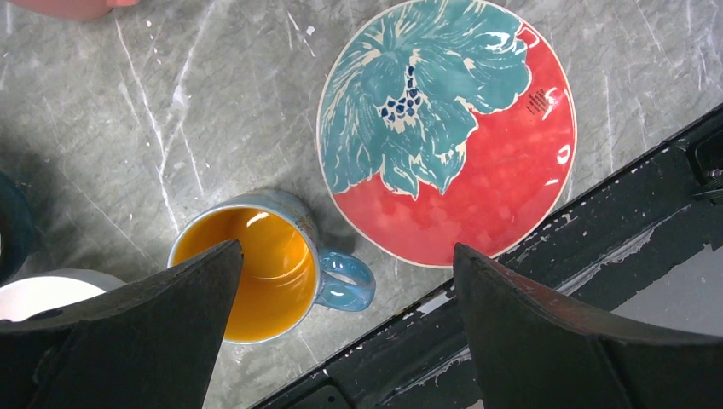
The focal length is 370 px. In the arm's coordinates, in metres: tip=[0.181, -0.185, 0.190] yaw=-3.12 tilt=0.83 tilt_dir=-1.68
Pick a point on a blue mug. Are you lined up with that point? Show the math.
Blue mug: at (299, 293)
Where the gripper would land if it went straight down: (324, 212)
Offset right in the picture ≈ -0.020 m
Offset up in the picture ≈ -0.046 m
Picture right, in the arm's axes = (cos(yaw), sin(yaw)) = (cos(-3.12), sin(-3.12)) = (-1.000, -0.022)
Picture up, in the arm's axes = (-sin(yaw), cos(yaw)) = (0.022, -1.000)
Move = offset right × picture right + offset up × picture up = -0.020 × (-1.000, -0.022) + (-0.046) × (0.022, -1.000) = (0.019, 0.046) m
Goal = tip + move = (0.181, -0.185) + (0.019, 0.046) = (0.200, -0.139) m
Length of the move = √(0.019² + 0.046²) = 0.050 m
Lined up (within 0.02 m)? 0.050 ≥ 0.02, so no
